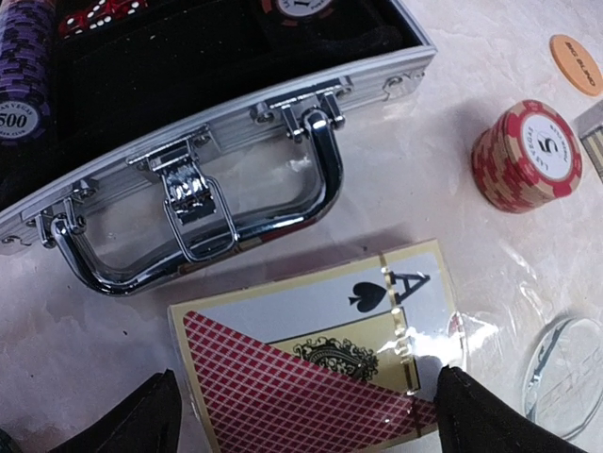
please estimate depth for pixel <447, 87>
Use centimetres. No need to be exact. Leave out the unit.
14
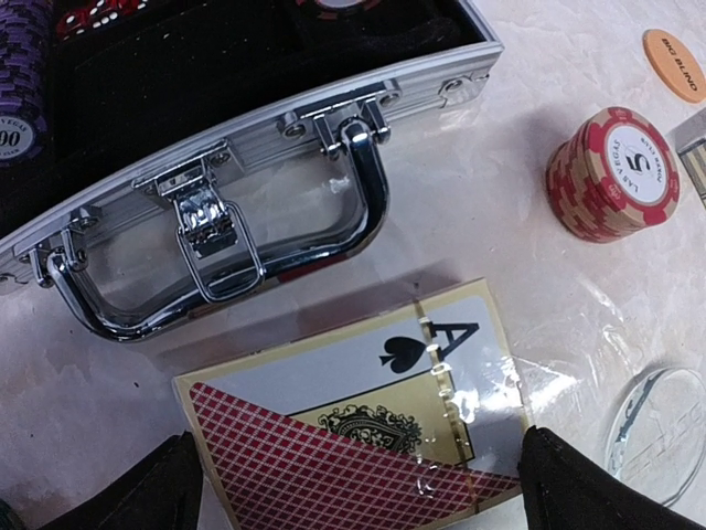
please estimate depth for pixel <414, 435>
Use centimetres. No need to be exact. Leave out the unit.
9
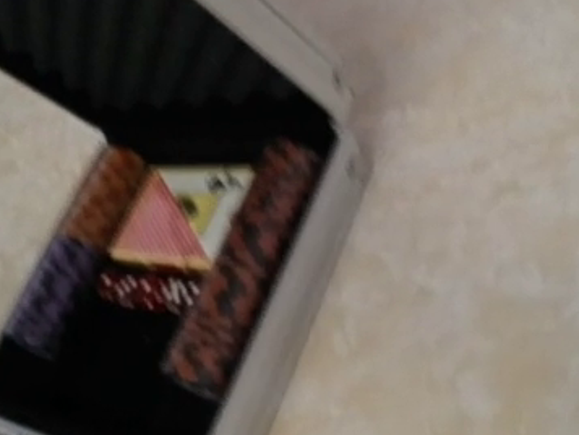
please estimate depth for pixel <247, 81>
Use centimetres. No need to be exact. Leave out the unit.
45
